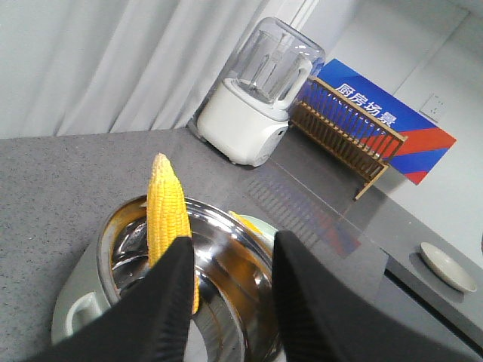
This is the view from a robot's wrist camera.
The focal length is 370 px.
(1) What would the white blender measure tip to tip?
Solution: 0.358 m
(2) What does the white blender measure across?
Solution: 0.191 m
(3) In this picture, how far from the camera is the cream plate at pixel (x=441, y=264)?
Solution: 1.160 m
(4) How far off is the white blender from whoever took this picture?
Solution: 0.933 m
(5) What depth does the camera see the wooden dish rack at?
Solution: 1.412 m
